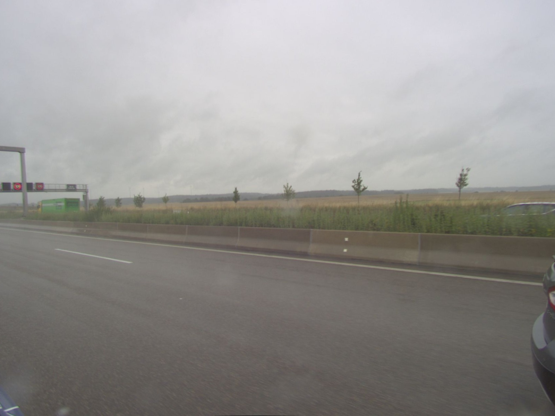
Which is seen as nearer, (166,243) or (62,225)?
(166,243)

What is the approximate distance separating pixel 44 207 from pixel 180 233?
66.2 metres

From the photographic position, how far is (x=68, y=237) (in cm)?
2254

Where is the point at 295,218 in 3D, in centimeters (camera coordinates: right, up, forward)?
(65, -37, 1312)

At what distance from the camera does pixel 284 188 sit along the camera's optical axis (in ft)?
145

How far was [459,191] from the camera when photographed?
105ft

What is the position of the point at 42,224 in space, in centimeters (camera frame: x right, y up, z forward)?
(-2072, -143, 2937)

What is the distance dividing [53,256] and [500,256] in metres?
13.6

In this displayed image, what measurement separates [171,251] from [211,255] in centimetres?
227

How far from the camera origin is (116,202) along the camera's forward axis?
75.8 m

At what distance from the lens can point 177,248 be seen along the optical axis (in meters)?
14.7

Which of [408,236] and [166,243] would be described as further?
[166,243]

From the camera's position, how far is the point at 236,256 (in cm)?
1188

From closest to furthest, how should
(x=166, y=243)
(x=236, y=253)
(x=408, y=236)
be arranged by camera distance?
1. (x=408, y=236)
2. (x=236, y=253)
3. (x=166, y=243)

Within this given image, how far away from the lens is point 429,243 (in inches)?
376

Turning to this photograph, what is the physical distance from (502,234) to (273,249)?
684cm

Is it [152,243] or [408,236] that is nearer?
[408,236]

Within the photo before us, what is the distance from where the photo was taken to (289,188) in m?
44.8

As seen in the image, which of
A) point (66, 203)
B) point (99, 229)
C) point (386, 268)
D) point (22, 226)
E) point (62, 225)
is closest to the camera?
point (386, 268)

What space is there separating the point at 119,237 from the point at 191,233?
6.80 m

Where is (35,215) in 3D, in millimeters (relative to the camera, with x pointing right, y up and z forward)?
(-24347, -772, 33449)

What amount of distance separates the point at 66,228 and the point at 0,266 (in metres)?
18.6

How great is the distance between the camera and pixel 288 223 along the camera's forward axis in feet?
42.7
